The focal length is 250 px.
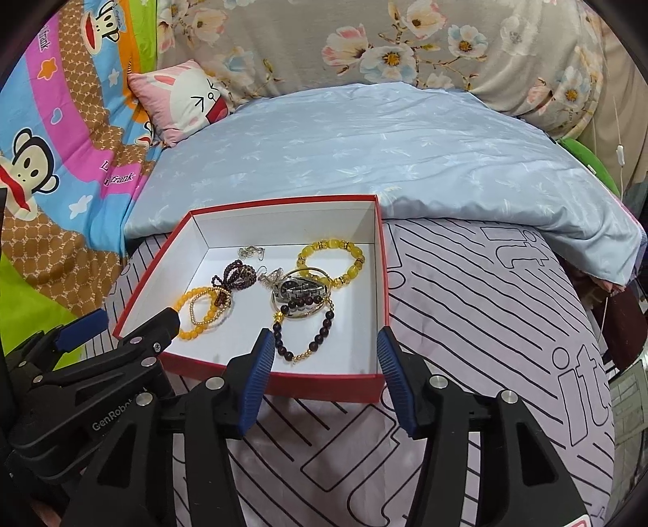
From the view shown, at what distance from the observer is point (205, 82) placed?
0.69 m

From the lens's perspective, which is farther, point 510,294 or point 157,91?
point 157,91

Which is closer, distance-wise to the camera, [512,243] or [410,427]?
[410,427]

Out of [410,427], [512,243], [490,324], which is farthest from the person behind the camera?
[512,243]

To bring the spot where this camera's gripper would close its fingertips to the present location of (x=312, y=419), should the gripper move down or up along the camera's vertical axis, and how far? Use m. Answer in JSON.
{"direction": "down", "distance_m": 0.076}

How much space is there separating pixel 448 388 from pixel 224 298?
23.5 centimetres

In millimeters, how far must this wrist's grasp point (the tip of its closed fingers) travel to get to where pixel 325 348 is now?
85

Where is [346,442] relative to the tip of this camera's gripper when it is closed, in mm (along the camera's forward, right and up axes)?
(25, 15, -88)

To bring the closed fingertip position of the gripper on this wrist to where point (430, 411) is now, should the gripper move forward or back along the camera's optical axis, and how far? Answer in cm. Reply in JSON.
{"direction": "back", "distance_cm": 6.6}

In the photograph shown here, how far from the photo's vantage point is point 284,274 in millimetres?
265

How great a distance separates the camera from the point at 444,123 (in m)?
0.52

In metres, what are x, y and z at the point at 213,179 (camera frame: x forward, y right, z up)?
(0.388, -0.196, 0.163)

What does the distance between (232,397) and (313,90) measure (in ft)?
3.48

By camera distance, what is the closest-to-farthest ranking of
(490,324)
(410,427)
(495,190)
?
(410,427) < (490,324) < (495,190)

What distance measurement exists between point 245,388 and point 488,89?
1.18m

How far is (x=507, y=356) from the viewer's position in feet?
0.57

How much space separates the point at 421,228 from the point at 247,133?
518mm

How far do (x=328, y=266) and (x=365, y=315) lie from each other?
0.07 meters

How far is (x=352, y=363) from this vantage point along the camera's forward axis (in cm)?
19.8

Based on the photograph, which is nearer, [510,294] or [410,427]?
[410,427]

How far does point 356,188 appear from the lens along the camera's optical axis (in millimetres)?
308

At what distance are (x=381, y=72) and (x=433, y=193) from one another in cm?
81.8

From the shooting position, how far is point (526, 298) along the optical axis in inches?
8.12

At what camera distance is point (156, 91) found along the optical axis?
52.5 centimetres

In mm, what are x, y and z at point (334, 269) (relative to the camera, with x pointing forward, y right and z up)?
(269, 10, 4)

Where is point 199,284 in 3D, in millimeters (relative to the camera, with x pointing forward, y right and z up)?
(280, -153, -14)

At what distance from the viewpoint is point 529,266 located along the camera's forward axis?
0.769ft
